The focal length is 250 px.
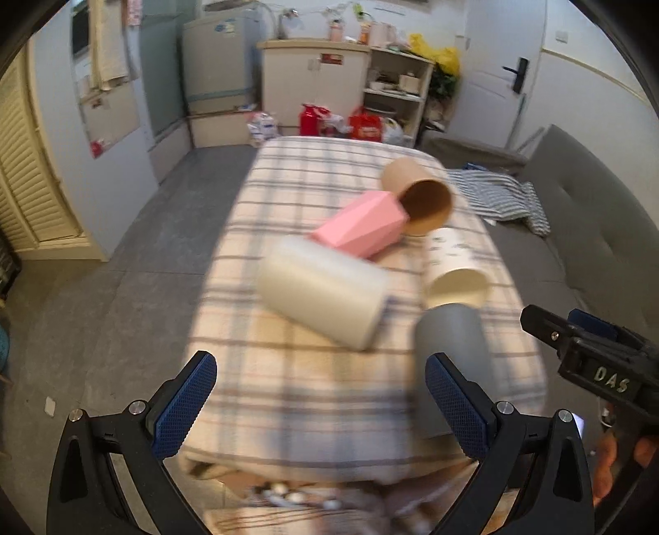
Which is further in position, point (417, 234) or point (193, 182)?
point (193, 182)

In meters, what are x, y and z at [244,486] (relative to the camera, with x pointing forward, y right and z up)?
(0.155, -0.064, -0.174)

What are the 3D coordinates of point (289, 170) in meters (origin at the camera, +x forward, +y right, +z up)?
(0.404, -0.053, 0.192)

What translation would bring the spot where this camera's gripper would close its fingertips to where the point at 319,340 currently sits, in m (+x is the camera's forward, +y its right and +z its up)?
(0.094, 0.000, -0.018)

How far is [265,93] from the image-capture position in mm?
1412

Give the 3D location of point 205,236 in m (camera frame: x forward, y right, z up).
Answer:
(1.021, -0.504, 0.201)

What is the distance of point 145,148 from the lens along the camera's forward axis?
1017mm

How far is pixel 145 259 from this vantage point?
0.92 meters

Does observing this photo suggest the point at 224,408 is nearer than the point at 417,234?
Yes

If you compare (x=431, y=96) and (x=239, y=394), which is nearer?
(x=239, y=394)

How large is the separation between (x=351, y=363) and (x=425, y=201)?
268mm

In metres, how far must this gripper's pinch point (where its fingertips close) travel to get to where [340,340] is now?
0.07

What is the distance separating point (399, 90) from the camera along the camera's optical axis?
1478 millimetres

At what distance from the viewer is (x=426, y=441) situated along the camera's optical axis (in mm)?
169

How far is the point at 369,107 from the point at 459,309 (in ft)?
6.30

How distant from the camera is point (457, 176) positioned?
0.83 metres

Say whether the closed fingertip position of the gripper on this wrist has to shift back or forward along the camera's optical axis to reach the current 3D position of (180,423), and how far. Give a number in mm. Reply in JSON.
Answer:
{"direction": "back", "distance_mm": 62}

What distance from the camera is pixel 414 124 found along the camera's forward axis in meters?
1.66

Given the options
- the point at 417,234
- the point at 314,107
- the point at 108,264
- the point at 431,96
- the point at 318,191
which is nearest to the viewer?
the point at 417,234

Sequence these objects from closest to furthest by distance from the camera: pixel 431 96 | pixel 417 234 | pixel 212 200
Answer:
pixel 417 234 → pixel 212 200 → pixel 431 96

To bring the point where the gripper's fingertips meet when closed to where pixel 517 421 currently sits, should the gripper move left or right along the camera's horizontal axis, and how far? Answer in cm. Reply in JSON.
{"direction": "right", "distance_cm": 6.3}

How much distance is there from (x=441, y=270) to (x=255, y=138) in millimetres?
1762

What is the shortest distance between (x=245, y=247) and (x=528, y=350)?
0.37 metres

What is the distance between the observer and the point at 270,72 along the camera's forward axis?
1.28 metres

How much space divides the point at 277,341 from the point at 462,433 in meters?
0.18

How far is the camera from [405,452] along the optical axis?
6.42 inches

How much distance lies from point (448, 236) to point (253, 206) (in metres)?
0.25
